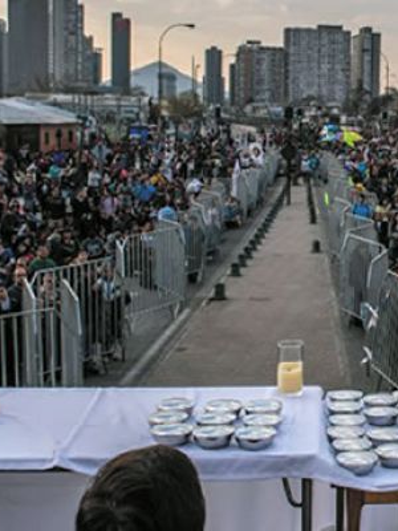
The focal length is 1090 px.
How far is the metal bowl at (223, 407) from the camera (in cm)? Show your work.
Edge pixels: (204, 405), (242, 407)
Actual span ~ 19.9 cm
Span in pixels = sqrt((242 - 204)**2 + (407 - 405)**2) = 38 px
Depth = focal length * actual span / span in pixels = 1090 * 19.9 / 38 = 570.8 cm
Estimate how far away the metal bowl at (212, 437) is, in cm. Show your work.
Edge pixels: (191, 434), (233, 434)
Actual span ~ 19.9 cm
Span in pixels = 233 - 191 = 42 px
Depth = focal length * actual span / span in pixels = 1090 * 19.9 / 42 = 516.5 cm
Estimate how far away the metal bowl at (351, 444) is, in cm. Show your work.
Edge pixels: (331, 446), (371, 444)
Actual span ~ 19.3 cm
Span in pixels = sqrt((371 - 331)**2 + (446 - 444)**2) = 40 px
Depth = focal length * actual span / span in pixels = 1090 * 19.3 / 40 = 525.9 cm
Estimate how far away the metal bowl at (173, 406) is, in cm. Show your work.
Edge pixels: (158, 403), (193, 406)
Actual span ~ 18.5 cm
Span in pixels = sqrt((193 - 158)**2 + (406 - 403)**2) = 35 px
Depth = focal length * actual span / span in pixels = 1090 * 18.5 / 35 = 576.1 cm
